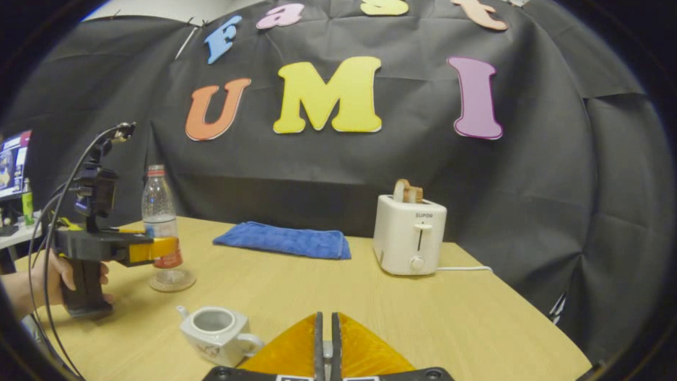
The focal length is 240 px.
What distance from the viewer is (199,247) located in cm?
50.7

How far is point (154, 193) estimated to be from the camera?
0.944ft

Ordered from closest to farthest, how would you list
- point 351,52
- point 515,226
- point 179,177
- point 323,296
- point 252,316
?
point 252,316 < point 323,296 < point 515,226 < point 351,52 < point 179,177

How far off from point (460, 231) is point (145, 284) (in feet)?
2.662

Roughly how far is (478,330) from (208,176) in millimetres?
938

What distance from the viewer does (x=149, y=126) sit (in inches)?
32.88

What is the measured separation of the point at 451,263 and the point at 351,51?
805mm

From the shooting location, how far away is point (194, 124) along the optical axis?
0.813m

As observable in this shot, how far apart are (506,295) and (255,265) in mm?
533

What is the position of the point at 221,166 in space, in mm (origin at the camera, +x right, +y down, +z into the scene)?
(-430, -111, 765)

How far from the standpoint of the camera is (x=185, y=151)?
0.806m

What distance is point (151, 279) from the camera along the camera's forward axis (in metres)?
0.290

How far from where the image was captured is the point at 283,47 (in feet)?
2.423

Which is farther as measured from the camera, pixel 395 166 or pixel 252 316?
pixel 395 166

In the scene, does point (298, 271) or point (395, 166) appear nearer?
point (298, 271)

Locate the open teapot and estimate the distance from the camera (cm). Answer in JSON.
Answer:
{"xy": [216, 332], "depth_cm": 13.9}

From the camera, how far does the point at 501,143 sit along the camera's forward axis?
0.523 meters

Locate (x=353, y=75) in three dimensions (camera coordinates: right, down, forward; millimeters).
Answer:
(50, -426, 657)
